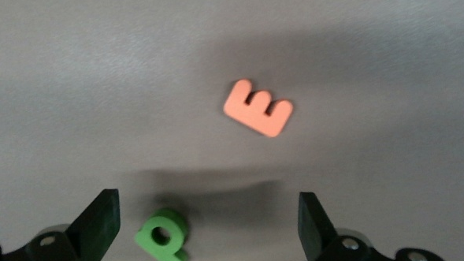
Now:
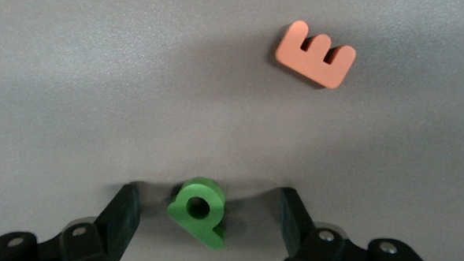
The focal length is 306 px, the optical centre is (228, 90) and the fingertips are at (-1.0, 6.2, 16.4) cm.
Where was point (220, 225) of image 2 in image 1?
[181, 251]
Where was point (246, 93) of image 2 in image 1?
[202, 133]
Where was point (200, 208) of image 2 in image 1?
[163, 236]
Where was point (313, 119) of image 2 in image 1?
[259, 159]
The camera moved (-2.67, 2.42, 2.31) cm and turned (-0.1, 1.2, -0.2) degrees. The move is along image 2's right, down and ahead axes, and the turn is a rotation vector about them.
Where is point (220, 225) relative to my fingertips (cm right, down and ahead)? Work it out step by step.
In image 1: (181, 251)
Lens distortion: small
Without the rotation = (181, 251) rotated by (0.1, -1.2, 0.2) degrees = (174, 251)
Disparity in x = 174 - 220 = -46 px
Pixels from centre = 174 - 228 = -54 px
Depth = (focal length * move right - pixels from centre * move ahead) / disparity = (306 * (-2.67) - (-54) * 2.31) / (-46) = (-817.02 - (-124.74)) / (-46) = -692.28 / (-46) = 15.0 cm
Right of the camera = (x - centre x) * depth / focal length = (220 - 228) * 15.0 / 306 = -0.4 cm
Down from the camera = (y - centre y) * depth / focal length = (225 - 90) * 15.0 / 306 = 6.6 cm
From the fingertips = (right, down, depth) - fingertips = (-0.4, 6.6, 15.0) - (-1.0, 6.2, 16.4) = (0.6, 0.4, -1.4) cm
Between the fingers? yes
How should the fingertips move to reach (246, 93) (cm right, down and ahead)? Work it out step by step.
In image 1: (202, 133)
Lens distortion: small
Without the rotation = (202, 133) rotated by (0.1, -1.2, 0.2) degrees = (195, 132)
Disparity in x = 195 - 246 = -51 px
Pixels from centre = 195 - 228 = -33 px
Depth = (focal length * move right - pixels from centre * move ahead) / disparity = (306 * (-2.67) - (-33) * 2.31) / (-51) = (-817.02 - (-76.23)) / (-51) = -740.79 / (-51) = 14.5 cm
Right of the camera = (x - centre x) * depth / focal length = (246 - 228) * 14.5 / 306 = 0.9 cm
Down from the camera = (y - centre y) * depth / focal length = (93 - 90) * 14.5 / 306 = 0.1 cm
From the fingertips = (right, down, depth) - fingertips = (0.9, 0.1, 14.5) - (-1.0, 6.2, 16.4) = (1.9, -6.1, -1.9) cm
Between the fingers? no
